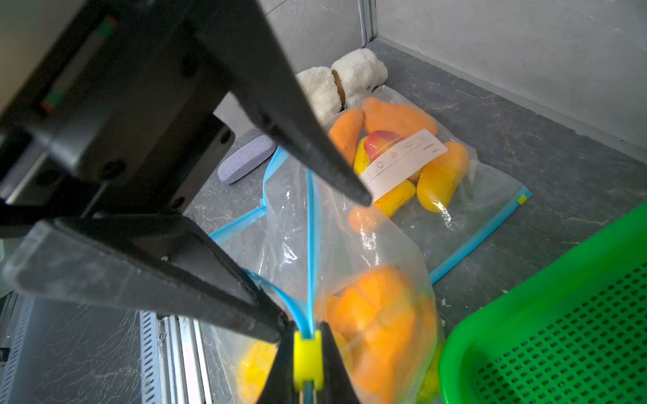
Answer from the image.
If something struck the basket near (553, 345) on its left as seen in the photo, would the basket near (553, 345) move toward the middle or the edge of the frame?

the edge

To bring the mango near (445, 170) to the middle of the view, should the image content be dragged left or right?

left

